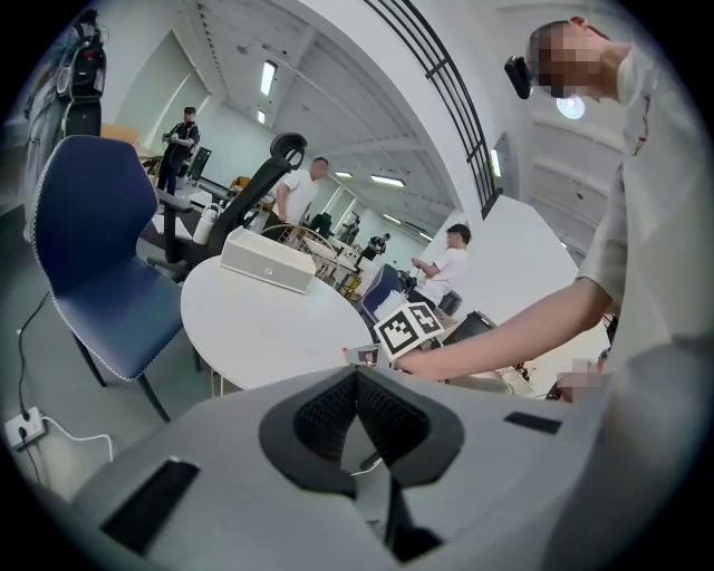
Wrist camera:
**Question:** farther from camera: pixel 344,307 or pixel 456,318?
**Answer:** Pixel 456,318.

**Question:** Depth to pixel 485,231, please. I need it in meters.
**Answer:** About 3.05 m.

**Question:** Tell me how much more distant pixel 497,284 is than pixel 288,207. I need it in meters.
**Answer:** About 0.98 m.

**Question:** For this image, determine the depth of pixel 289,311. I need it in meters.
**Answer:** About 0.39 m.

